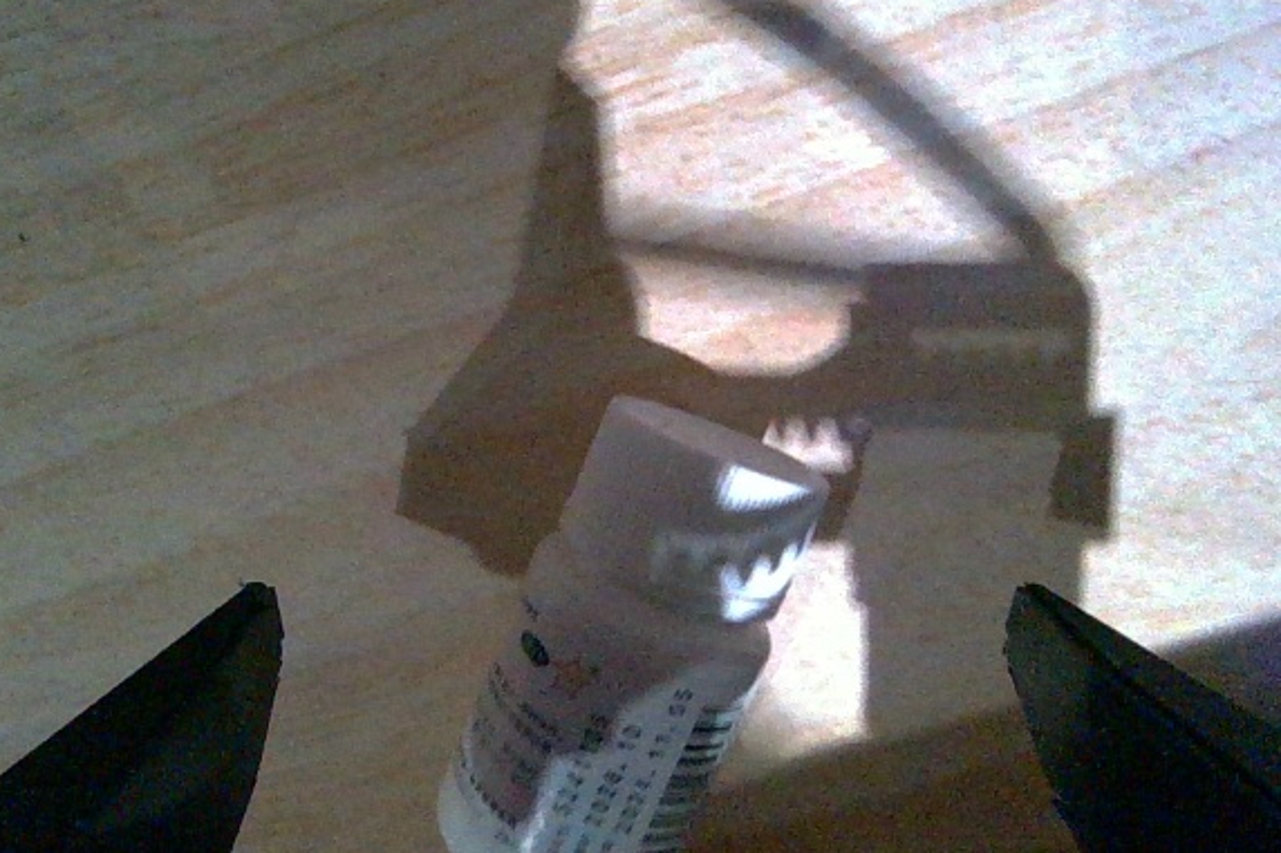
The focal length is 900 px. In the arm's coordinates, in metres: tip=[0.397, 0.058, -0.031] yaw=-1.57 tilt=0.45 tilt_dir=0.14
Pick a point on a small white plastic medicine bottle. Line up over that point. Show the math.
Small white plastic medicine bottle: at (621, 724)
Spot straight below the gripper: (634, 620)
Gap right in the image: about -0.001 m
Gap up in the image: about -0.007 m
Image right, in the arm's axes = (cos(yaw), sin(yaw)) = (cos(-1.57), sin(-1.57)) = (0.001, -1.000)
Image up, in the arm's axes = (-sin(yaw), cos(yaw)) = (1.000, 0.001)
Move = gap right * image right + gap up * image up = -0.001 * (0.001, -1.000) + (-0.007) * (1.000, 0.001) = (-0.007, 0.001) m
New position = tip + move = (0.397, 0.058) + (-0.007, 0.001) = (0.390, 0.059) m
Distance to move = sqrt((-0.007)^2 + 0.001^2) = 0.007 m
Lined up before the move (within 0.02 m)? 0.007 < 0.02, so yes
